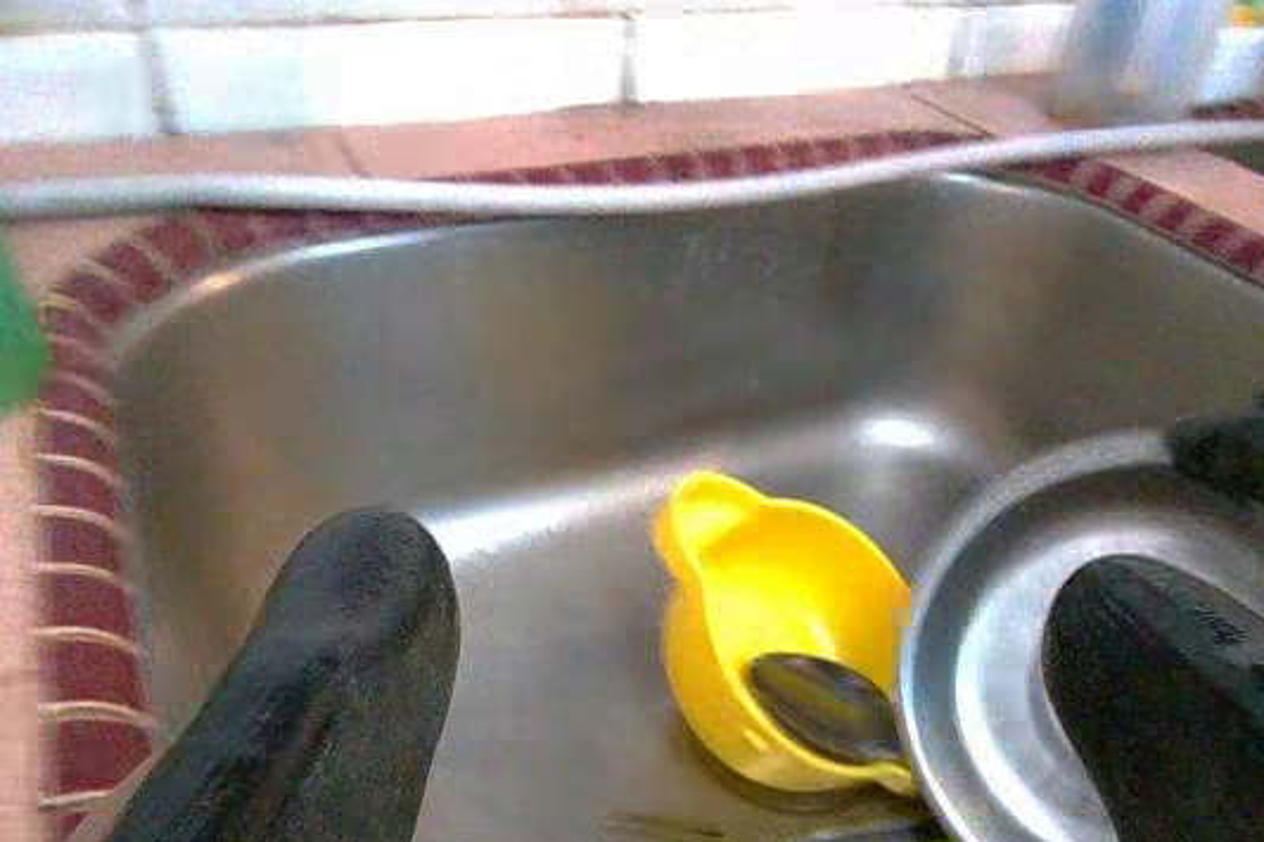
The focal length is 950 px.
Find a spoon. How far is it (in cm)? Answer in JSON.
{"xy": [821, 703], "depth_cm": 35.1}
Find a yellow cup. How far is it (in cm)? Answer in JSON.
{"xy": [774, 575], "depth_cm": 37.7}
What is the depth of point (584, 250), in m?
0.386
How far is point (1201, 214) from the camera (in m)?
0.409
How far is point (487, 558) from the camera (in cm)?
43.0
